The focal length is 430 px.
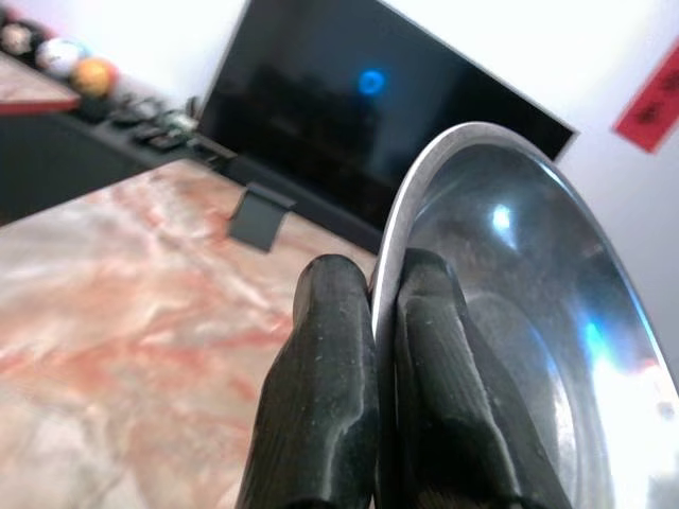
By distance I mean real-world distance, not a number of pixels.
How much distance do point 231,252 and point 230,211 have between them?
15.7 cm

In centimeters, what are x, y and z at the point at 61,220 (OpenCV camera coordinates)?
(-29.6, -3.2, 44.8)

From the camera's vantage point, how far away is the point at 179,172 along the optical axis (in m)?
0.788

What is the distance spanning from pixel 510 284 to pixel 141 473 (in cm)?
23.7

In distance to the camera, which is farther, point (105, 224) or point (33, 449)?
point (105, 224)

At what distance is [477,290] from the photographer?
0.175m

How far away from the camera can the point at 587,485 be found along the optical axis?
0.577 ft

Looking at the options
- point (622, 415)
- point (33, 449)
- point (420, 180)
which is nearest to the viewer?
point (420, 180)

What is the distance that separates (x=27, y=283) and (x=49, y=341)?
0.071 metres

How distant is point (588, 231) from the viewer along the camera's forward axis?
7.78 inches

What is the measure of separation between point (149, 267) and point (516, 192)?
39.6 centimetres

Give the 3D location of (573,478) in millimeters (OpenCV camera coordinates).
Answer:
(95, 94, 174)

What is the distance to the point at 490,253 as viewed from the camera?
18.1 centimetres

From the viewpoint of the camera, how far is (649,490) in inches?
6.94

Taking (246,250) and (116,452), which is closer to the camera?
(116,452)

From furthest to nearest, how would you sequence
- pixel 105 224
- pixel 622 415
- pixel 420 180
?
pixel 105 224, pixel 622 415, pixel 420 180

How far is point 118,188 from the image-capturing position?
0.591 m

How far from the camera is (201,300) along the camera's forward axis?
45.1 centimetres

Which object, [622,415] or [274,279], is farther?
[274,279]

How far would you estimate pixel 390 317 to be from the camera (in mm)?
82

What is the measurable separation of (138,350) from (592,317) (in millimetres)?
320

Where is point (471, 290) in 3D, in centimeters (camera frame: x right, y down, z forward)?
(5.2, 1.6, 17.1)

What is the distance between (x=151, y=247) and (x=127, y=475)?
0.977ft
